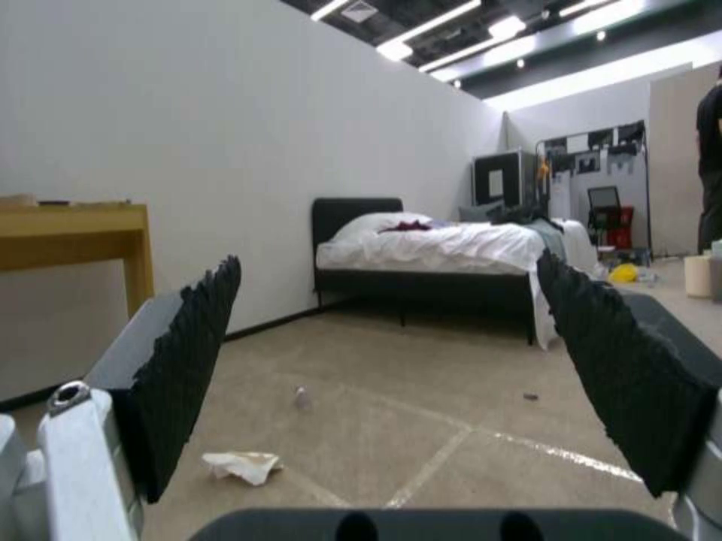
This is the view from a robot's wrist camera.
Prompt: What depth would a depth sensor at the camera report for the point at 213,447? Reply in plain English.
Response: I'd say 1.4 meters.

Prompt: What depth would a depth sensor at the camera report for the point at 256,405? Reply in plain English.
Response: I'd say 1.8 meters.

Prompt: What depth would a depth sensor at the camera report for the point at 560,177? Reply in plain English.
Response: I'd say 5.3 meters.

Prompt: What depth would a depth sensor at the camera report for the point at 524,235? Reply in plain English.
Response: I'd say 2.3 meters.

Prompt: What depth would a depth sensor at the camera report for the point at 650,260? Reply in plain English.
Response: I'd say 4.6 meters.

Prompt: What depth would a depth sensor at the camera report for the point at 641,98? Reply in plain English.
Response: I'd say 5.3 meters.

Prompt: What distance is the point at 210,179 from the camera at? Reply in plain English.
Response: The camera is 2.7 meters from the point at 210,179.

